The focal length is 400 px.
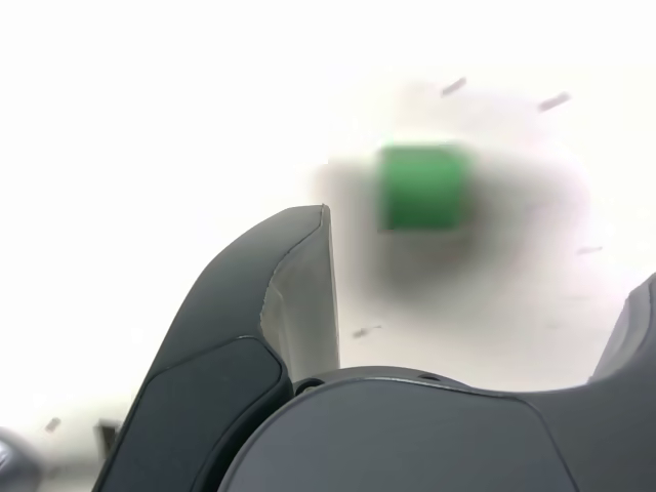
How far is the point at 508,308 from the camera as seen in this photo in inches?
11.02

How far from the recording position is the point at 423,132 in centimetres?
23.3

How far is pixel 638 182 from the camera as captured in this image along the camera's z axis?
23.8 cm

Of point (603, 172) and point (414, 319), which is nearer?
point (603, 172)

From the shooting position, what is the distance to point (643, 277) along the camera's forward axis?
0.263 m

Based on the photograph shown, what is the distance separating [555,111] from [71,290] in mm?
344

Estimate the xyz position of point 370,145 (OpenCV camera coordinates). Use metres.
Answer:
(0.027, -0.060, 0.238)

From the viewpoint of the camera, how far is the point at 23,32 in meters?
0.224

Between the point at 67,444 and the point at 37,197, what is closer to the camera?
the point at 37,197

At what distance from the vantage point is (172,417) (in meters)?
0.065

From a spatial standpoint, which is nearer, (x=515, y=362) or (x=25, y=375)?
(x=515, y=362)

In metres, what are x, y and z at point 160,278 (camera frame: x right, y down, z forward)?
(-0.118, 0.023, 0.285)

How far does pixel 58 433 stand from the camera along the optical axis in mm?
359

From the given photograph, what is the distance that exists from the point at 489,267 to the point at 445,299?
0.037m

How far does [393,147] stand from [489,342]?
0.535 ft

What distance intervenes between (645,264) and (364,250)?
18.4 cm

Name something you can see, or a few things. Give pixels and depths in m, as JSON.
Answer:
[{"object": "green cube", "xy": [423, 188], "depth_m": 0.213}, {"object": "white table", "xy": [154, 123], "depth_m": 0.240}]

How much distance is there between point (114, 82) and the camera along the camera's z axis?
23.2 cm
